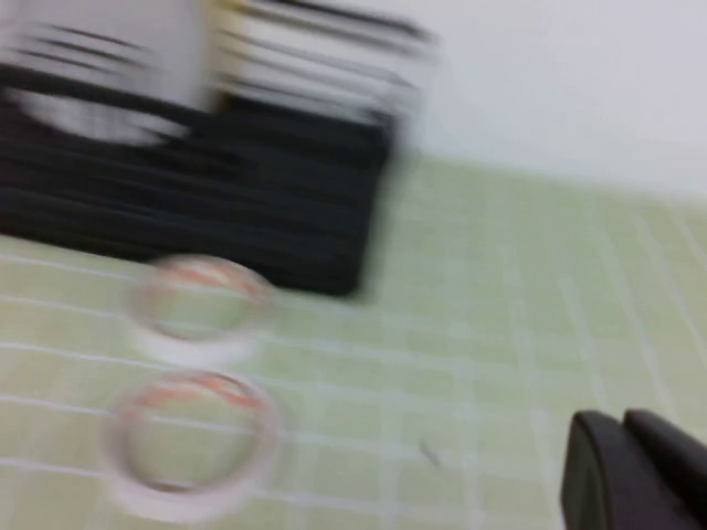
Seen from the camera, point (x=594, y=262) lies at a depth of 23 inches.
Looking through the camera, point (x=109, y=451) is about 14 inches away.
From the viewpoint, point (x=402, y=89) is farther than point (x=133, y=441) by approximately 12 inches.
